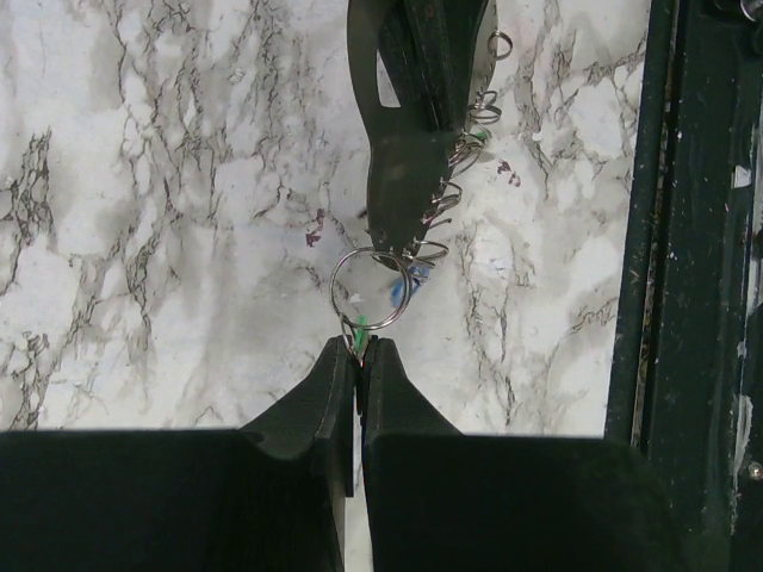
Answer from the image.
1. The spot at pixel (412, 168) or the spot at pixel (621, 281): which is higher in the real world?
The spot at pixel (412, 168)
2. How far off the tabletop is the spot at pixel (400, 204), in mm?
156 millimetres
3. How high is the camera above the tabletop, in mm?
292 millimetres
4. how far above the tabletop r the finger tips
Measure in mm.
142 millimetres
